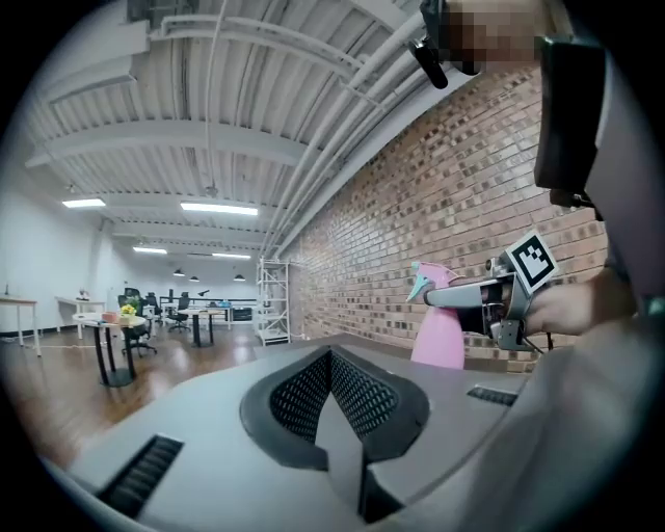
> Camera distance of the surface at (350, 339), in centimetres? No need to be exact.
121
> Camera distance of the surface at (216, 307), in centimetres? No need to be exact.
447
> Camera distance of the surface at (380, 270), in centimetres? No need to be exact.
124
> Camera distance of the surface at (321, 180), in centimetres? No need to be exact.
238
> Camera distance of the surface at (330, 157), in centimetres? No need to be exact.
175
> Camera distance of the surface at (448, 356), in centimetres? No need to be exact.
16
